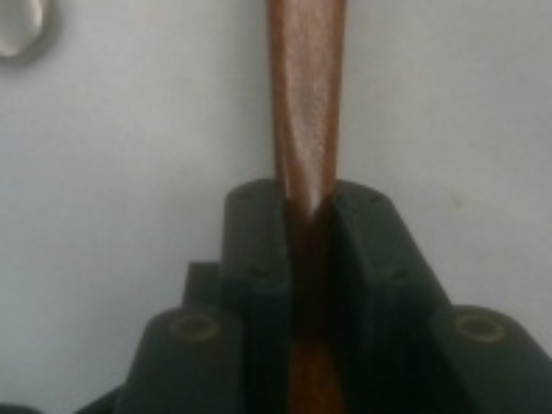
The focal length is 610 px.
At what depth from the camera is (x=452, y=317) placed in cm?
7.1

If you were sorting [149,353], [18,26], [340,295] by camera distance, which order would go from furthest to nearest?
[18,26]
[340,295]
[149,353]

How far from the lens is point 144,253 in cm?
11.8

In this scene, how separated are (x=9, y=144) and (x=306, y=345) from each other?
0.070m

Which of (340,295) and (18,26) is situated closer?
(340,295)

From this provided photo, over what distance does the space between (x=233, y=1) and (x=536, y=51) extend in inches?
2.36

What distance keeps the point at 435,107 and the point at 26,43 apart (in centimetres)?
7.9

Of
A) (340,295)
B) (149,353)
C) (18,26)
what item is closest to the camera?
(149,353)

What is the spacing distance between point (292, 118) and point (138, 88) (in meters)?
0.042

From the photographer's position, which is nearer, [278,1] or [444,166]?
[278,1]

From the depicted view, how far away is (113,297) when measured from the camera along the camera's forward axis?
11.9 cm

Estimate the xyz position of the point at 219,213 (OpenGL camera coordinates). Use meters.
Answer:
(-0.011, -0.001, -0.119)

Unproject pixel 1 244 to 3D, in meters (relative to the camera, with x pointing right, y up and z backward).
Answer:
(-0.054, -0.007, -0.117)

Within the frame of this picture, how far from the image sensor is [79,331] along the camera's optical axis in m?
0.119

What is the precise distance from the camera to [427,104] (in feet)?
0.393

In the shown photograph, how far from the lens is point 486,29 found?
0.120 metres

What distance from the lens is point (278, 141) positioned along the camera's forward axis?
89 mm

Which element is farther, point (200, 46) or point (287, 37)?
point (200, 46)

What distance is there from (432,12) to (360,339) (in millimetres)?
73

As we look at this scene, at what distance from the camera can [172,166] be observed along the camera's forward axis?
0.118m

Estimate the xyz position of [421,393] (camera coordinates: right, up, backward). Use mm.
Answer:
(16, -21, -71)

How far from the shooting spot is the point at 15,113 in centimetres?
11.6

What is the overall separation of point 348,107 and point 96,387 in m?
0.074
